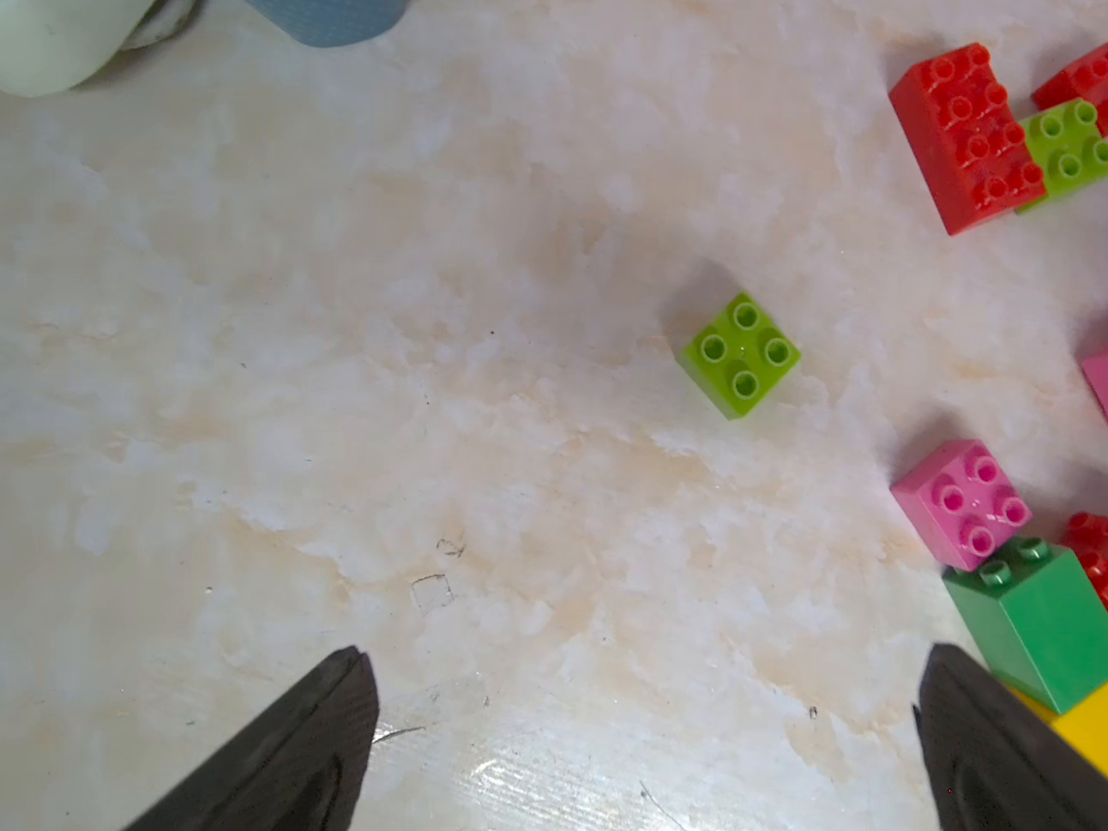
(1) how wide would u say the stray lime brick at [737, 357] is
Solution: 1.3 in, roughly.
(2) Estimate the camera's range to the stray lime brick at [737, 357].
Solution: The camera is 8.0 in from the stray lime brick at [737, 357].
